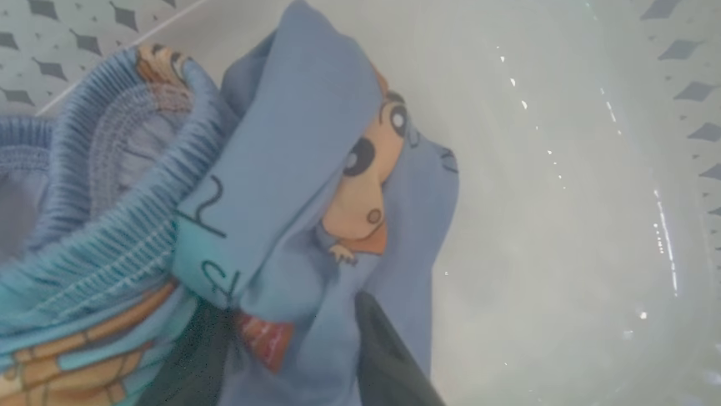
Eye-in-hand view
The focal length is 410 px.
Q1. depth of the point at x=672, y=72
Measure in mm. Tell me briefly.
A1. The z-distance from the camera to the point at x=672, y=72 is 129mm.

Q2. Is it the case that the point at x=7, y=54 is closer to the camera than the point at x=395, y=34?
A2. yes

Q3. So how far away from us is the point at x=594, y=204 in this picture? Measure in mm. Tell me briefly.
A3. The camera sees the point at x=594, y=204 at a depth of 156mm.

